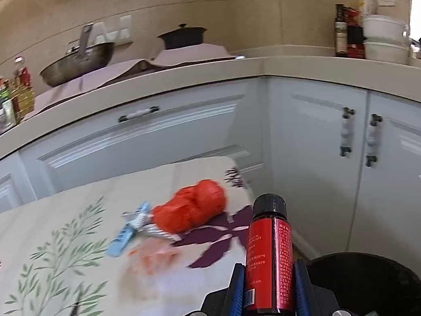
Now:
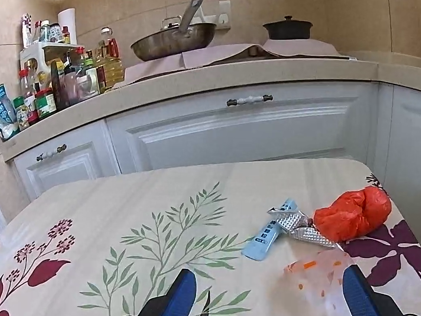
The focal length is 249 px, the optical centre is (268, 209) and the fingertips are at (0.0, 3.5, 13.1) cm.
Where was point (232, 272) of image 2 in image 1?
[98, 268]
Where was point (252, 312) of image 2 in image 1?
[107, 297]
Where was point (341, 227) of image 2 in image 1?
[167, 220]
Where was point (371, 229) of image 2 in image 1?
[207, 218]
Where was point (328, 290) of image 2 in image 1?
[161, 273]
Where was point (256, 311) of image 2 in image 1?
[110, 295]
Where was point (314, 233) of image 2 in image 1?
[155, 228]
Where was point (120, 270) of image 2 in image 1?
[29, 279]
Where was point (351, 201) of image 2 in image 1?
[182, 196]
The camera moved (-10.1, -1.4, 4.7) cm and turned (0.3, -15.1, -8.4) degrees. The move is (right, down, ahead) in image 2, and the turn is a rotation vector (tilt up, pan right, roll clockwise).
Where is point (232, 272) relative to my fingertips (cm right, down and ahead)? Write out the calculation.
In image 1: (98, 268)
Lens distortion: too large to triangulate
Estimated depth ≈ 22.0 cm
Right of the camera ≈ -3.3 cm
Down from the camera ≈ 5.7 cm
From the fingertips = (right, down, depth) - fingertips = (-3.3, 5.7, 22.0) - (0.0, 3.5, 13.1) = (-3.3, 2.2, 8.9) cm
Is that point where the fingertips would close? no
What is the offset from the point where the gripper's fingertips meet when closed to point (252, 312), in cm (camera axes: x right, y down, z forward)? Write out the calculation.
In image 1: (107, 297)
Lens distortion: too large to triangulate
Estimated depth ≈ 18.3 cm
Right of the camera ≈ -1.3 cm
Down from the camera ≈ 8.1 cm
From the fingertips = (right, down, depth) - fingertips = (-1.3, 8.1, 18.3) - (0.0, 3.5, 13.1) = (-1.3, 4.6, 5.2) cm
Is that point where the fingertips would close? no
